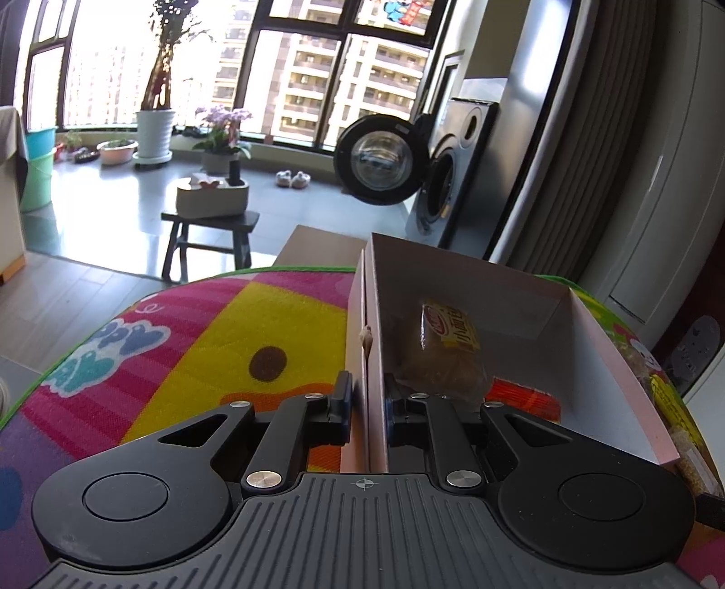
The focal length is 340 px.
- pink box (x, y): (607, 363)
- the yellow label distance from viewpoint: 217 mm
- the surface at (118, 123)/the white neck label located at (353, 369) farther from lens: white neck label not visible
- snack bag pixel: (521, 399)
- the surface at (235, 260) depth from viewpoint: 1072 mm
